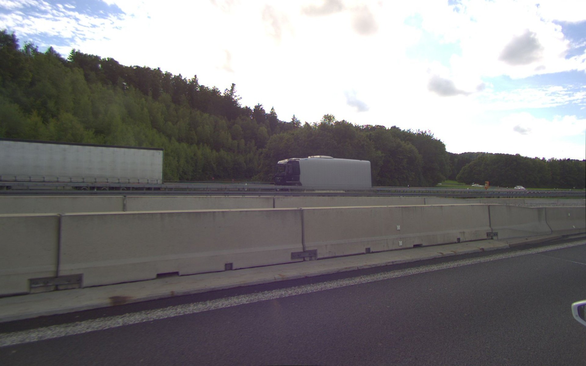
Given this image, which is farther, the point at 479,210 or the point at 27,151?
the point at 27,151

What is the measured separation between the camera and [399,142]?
7113 centimetres

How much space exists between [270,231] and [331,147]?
166 ft

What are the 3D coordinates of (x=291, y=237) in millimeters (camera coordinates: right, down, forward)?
(-66, 897, 5413)

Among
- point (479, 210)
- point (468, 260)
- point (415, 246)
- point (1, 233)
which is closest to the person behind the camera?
point (1, 233)

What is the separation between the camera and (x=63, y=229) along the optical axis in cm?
386

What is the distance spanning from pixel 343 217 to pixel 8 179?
20.8 m

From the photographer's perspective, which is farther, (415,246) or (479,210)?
(479,210)

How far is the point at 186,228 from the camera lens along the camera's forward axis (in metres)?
4.54

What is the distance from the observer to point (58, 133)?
33.4 meters

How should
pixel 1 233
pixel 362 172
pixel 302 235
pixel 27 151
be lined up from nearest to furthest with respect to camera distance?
pixel 1 233 < pixel 302 235 < pixel 27 151 < pixel 362 172

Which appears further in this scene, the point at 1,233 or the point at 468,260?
the point at 468,260

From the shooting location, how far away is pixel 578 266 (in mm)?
5835

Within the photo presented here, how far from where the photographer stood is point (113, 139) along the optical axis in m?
40.3

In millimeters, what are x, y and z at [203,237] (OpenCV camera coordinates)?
(-1440, 785, 4721)

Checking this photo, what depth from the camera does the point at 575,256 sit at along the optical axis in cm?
656

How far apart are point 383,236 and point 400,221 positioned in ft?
2.13

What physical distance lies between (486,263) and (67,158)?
27.0 metres

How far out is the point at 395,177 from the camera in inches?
2762

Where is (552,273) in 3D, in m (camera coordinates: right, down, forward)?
(4.52, 1.49, 5.28)

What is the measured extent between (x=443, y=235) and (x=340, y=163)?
25102 mm

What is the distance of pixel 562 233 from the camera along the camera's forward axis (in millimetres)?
10102

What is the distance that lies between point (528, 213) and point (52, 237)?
12.2 m
